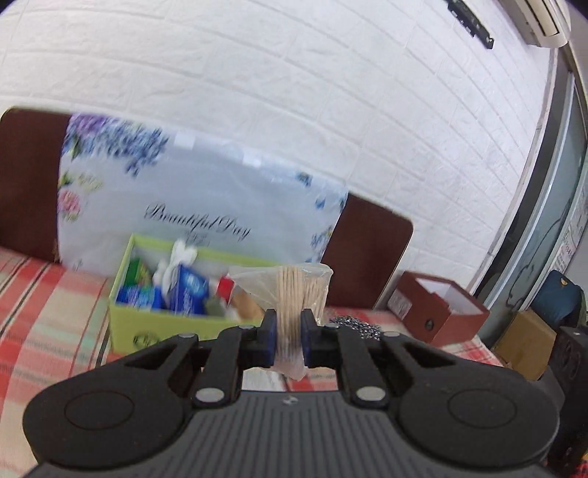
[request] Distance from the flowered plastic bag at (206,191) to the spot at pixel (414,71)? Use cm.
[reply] 45.5 cm
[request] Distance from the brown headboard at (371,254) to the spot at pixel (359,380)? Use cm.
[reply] 52.3 cm
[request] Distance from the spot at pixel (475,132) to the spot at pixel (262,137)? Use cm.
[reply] 54.6 cm
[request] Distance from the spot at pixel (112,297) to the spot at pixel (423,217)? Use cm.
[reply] 63.5 cm
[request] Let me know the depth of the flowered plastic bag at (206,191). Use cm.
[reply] 39.0 cm
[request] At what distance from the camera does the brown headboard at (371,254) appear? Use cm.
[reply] 56.3 cm
